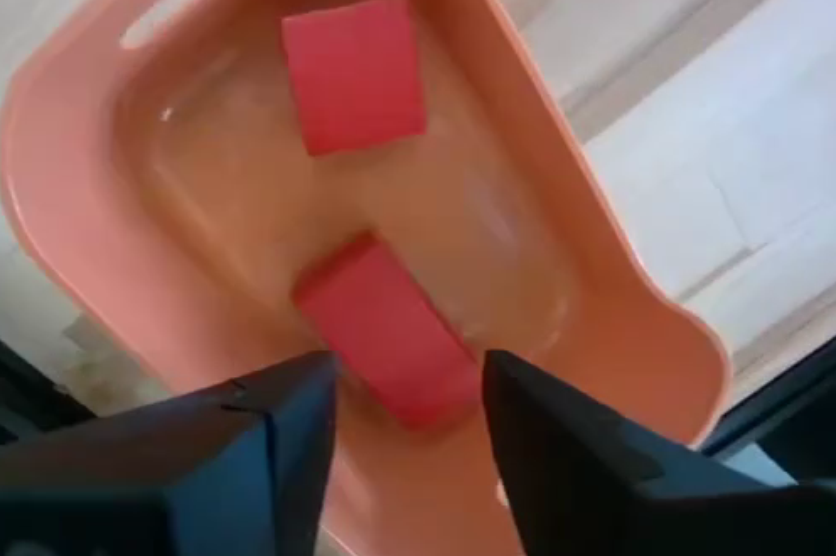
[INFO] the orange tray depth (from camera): 0.159 meters
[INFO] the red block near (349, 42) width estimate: 0.030 meters
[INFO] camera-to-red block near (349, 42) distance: 0.123 meters
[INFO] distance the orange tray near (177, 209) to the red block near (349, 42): 0.071 meters
